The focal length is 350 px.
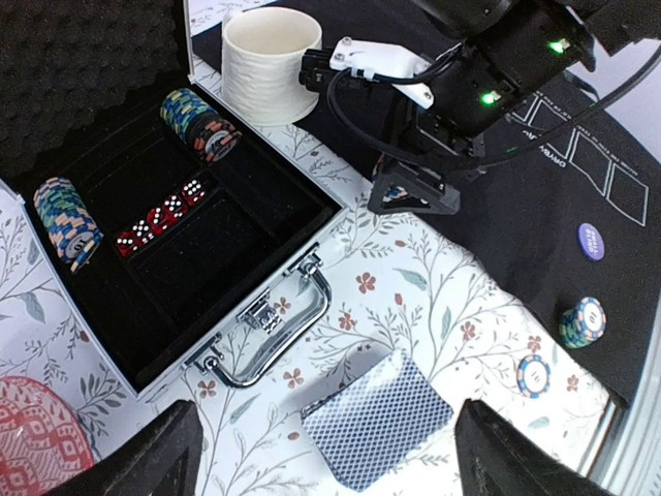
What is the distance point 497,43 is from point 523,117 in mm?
293

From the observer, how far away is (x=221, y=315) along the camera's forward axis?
213 millimetres

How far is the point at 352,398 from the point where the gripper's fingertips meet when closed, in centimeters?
13.0

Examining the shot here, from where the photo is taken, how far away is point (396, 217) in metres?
0.31

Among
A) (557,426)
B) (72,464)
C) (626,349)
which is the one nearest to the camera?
(72,464)

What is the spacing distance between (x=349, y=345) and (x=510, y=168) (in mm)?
269

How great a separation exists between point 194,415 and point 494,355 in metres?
0.25

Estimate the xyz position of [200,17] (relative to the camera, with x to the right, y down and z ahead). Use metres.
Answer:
(-0.179, -0.319, 0.404)

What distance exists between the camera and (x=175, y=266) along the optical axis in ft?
0.82

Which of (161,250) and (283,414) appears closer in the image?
(283,414)

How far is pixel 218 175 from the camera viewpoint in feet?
0.94

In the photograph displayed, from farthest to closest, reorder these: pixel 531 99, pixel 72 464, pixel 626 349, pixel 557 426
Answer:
1. pixel 531 99
2. pixel 626 349
3. pixel 557 426
4. pixel 72 464

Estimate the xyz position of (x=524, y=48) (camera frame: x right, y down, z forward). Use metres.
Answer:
(0.111, -0.111, 0.157)

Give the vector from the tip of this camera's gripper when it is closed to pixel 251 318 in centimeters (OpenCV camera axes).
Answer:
(-5.1, -0.2, 13.3)

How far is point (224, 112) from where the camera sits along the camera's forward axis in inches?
11.67

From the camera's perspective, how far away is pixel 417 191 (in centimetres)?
23.5

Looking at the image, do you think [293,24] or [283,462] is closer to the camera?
[283,462]

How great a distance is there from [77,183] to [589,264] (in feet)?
1.71

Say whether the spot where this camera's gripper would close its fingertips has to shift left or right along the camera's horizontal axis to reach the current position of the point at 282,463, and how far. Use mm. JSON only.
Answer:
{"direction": "left", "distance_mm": 32}

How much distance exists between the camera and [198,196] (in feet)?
0.88

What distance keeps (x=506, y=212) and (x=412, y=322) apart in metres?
0.16

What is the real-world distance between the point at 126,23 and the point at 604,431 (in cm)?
56.2

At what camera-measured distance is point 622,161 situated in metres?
0.41

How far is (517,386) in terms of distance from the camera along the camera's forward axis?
10.02 inches

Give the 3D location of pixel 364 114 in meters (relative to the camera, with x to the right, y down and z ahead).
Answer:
(0.038, -0.136, 0.352)

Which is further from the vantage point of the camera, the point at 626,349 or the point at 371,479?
the point at 626,349

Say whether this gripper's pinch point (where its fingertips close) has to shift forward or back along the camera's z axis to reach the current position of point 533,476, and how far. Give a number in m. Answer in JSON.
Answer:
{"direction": "back", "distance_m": 0.042}
